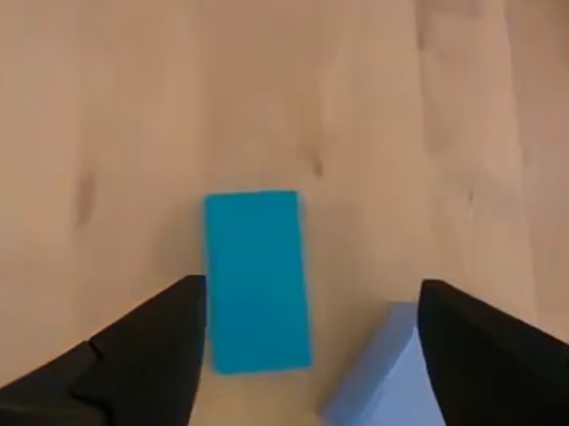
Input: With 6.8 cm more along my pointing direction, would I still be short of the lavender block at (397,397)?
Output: Nope.
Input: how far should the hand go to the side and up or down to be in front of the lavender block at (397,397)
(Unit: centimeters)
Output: right by 3.6 / down by 6.7
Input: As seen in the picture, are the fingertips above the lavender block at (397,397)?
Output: Yep.
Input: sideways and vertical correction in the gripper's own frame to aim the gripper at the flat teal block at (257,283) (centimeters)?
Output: left by 1.2 / down by 3.3
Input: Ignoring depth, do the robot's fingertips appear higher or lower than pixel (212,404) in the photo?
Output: Higher.
